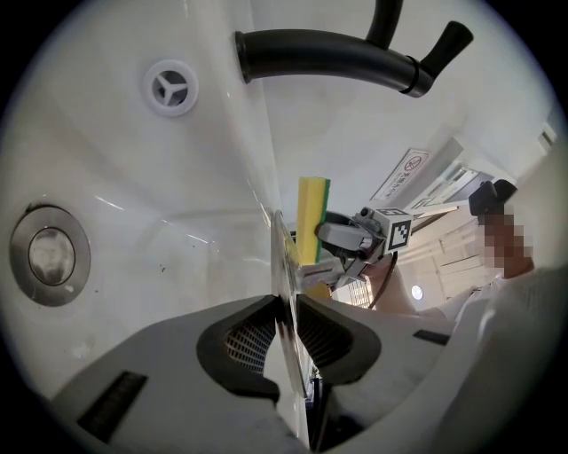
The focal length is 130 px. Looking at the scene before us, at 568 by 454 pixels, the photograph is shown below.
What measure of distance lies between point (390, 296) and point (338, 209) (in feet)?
1.157

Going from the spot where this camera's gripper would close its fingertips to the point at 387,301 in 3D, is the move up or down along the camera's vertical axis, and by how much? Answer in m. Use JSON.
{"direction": "down", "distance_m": 0.109}

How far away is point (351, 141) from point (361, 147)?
0.127ft

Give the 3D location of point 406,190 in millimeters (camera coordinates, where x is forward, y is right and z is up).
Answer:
(439, 512, 157)

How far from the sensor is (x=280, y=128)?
7.47 inches

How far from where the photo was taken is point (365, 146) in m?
0.246

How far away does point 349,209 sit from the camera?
517 mm

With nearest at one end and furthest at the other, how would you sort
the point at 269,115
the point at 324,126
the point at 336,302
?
1. the point at 336,302
2. the point at 269,115
3. the point at 324,126

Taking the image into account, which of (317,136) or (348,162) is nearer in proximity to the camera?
(317,136)

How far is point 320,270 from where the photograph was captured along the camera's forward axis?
79.3 centimetres

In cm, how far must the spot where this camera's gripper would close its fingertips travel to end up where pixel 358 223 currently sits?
20.2

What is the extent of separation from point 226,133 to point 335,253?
247 millimetres

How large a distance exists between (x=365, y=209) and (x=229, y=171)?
259 mm

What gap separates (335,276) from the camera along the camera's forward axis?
784mm

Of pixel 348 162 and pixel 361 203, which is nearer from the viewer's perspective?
pixel 348 162

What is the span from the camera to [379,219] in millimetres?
214

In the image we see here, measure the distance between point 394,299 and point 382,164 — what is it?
0.344 meters

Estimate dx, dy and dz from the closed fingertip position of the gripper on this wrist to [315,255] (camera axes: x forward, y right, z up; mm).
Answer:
(111, 45, 5)

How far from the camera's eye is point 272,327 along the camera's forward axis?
95 millimetres

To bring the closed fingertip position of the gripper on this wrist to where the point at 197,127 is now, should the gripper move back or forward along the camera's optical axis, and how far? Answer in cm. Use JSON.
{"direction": "back", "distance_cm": 4.5}

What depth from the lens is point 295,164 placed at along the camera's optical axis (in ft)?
0.883

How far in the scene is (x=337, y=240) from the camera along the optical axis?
20.1 centimetres

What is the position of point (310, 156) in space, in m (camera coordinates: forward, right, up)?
(0.256, 0.053, 0.147)

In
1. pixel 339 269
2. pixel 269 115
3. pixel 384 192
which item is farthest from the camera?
pixel 339 269

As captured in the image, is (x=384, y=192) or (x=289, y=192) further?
(x=384, y=192)

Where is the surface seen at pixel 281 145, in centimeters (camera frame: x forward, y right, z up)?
(22.2, -0.5, 14.9)

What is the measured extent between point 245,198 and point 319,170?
0.228 meters
